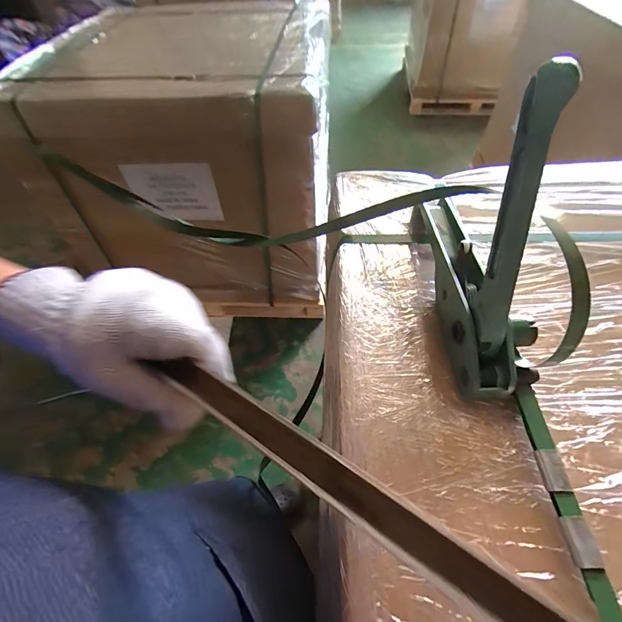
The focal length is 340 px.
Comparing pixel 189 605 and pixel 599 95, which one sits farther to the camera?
pixel 599 95

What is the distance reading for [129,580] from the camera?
176 mm

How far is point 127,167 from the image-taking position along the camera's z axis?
992mm

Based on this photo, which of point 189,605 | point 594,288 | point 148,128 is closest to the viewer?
point 189,605

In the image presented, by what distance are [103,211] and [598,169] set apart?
1.220 metres

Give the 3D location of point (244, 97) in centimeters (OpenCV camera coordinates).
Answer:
(-16.7, -53.4, 85.6)

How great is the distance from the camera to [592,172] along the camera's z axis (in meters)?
0.490

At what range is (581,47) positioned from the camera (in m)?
1.319

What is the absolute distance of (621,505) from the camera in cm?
26.4

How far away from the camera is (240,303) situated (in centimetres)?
149.1

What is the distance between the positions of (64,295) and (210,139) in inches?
33.63

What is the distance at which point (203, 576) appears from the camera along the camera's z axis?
0.793 ft

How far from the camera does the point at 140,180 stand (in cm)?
102.4

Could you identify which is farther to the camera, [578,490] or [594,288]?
[594,288]

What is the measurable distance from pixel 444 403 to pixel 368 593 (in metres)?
0.158

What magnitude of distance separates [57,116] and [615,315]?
118.6cm

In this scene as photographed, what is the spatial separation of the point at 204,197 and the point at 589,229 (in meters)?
0.981

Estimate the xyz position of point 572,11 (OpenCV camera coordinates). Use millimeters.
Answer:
(1013, -1164, 1329)

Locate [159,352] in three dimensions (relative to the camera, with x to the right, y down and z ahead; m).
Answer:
(-0.095, 0.026, 0.214)

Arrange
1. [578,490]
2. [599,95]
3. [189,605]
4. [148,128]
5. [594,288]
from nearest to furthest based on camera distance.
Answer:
[189,605], [578,490], [594,288], [148,128], [599,95]

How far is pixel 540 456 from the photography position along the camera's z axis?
0.896 feet

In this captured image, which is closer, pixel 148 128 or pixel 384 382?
pixel 384 382

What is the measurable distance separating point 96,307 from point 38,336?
1.52 inches
